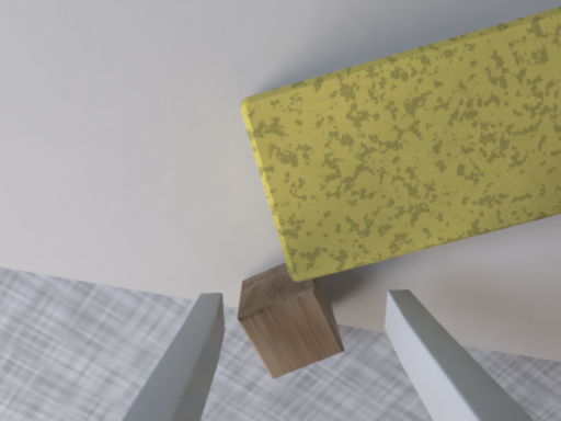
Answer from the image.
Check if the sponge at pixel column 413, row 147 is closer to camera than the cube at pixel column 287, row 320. yes
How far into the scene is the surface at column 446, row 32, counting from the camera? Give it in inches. I'd say 5.8 in.
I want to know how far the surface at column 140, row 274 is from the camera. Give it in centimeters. Roughly 17.4 cm.
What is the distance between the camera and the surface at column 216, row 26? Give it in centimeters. Approximately 14.3 cm.
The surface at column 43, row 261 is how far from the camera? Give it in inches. 6.7 in from the camera.
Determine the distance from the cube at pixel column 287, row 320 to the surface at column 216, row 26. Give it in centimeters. Just about 11.9 cm.
